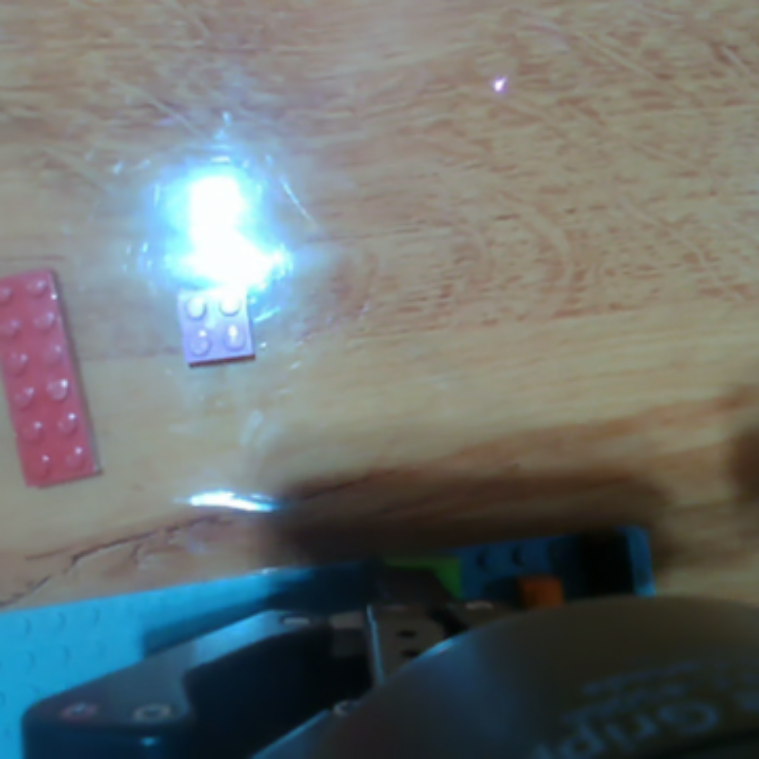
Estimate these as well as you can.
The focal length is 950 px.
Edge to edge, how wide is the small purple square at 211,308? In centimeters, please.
1.5 cm
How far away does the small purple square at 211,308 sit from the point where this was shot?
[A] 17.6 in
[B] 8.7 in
[B]
